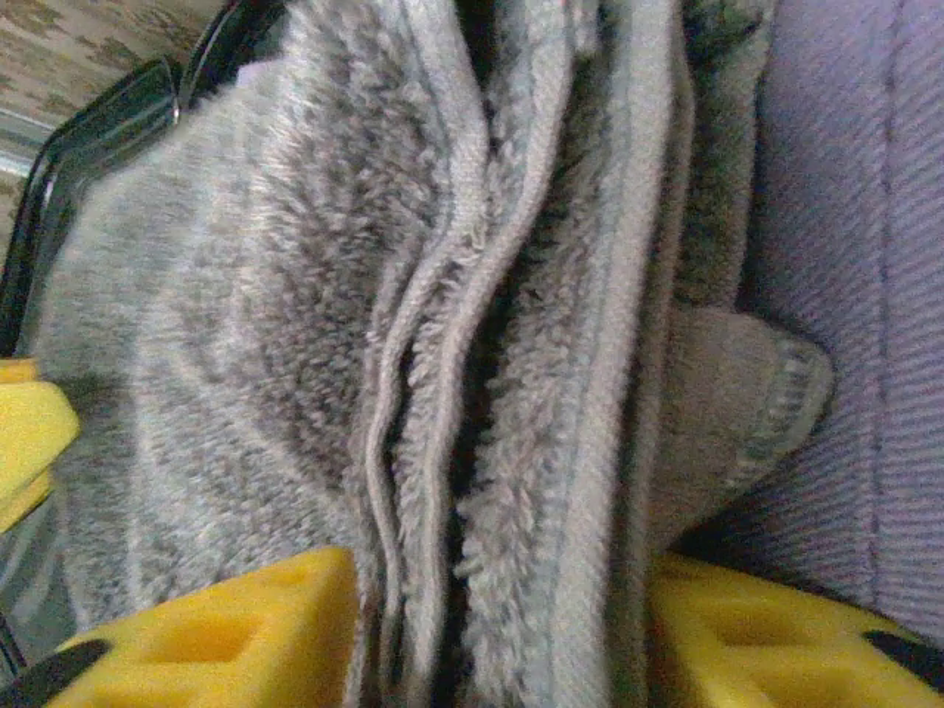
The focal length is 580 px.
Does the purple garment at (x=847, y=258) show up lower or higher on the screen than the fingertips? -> higher
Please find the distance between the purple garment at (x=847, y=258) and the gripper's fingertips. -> approximately 7 cm
